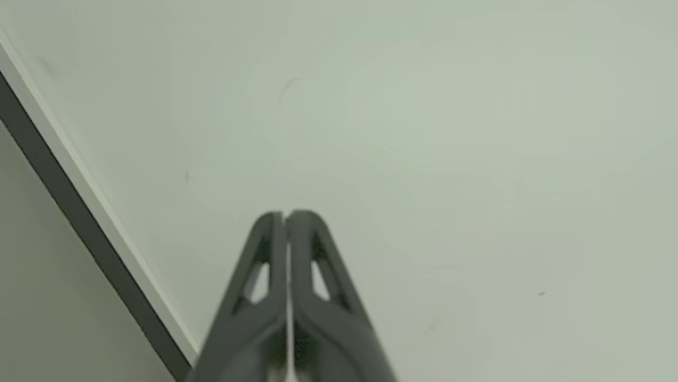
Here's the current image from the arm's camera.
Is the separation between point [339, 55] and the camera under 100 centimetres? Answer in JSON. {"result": true}
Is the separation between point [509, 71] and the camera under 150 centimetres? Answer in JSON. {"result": true}
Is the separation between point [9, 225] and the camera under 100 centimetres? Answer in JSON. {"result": true}
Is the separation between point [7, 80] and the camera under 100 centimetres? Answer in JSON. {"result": true}
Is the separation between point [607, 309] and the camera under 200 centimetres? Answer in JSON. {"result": true}
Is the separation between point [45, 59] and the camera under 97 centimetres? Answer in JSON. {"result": true}
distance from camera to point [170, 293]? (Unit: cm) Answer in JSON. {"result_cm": 81.1}
